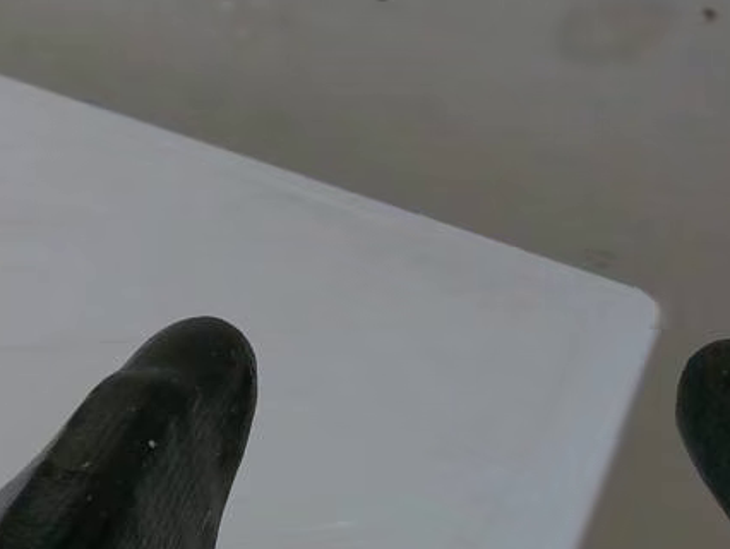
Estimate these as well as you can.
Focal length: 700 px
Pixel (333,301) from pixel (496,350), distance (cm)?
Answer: About 8.3 cm.
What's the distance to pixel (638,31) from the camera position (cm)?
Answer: Approximately 46.5 cm.
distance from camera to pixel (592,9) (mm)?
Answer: Roughly 474 mm.
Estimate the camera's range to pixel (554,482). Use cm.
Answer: 25.1 cm from the camera.
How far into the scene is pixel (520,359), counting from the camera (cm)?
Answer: Looks like 32.4 cm.
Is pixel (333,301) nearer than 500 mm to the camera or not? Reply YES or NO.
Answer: YES
